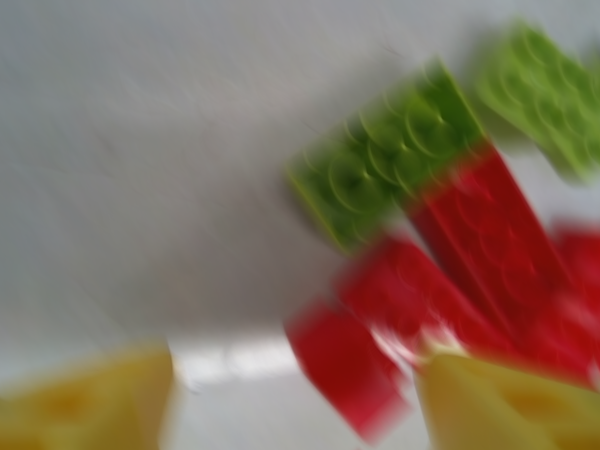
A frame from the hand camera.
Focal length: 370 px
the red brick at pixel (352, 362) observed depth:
11 centimetres
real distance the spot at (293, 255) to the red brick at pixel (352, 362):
4 centimetres
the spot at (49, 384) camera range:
7 centimetres
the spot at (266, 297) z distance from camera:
14 centimetres
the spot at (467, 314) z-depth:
13 centimetres
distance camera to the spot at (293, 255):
14 centimetres
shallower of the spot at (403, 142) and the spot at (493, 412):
The spot at (493, 412)
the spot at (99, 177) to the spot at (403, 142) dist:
10 centimetres
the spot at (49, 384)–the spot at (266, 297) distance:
8 centimetres
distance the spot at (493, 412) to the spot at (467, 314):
8 centimetres
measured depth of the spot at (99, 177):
13 centimetres
